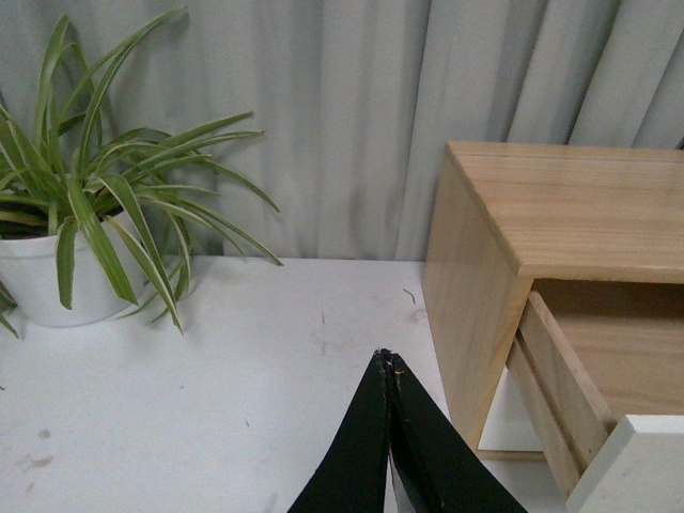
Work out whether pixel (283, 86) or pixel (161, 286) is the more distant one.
pixel (283, 86)
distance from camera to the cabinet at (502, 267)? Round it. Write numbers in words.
thirty centimetres
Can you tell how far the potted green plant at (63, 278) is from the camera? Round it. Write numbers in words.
thirty-four centimetres
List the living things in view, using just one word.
Plant
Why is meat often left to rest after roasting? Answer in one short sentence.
Resting helps the meat keep its juices when it is cut.
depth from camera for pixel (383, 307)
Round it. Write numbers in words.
fifty-seven centimetres
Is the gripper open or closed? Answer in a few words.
The gripper is closed.
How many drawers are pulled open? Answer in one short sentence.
One drawer is pulled open.
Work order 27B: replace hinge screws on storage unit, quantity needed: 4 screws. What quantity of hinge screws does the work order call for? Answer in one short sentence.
The work order calls for 4 screws.
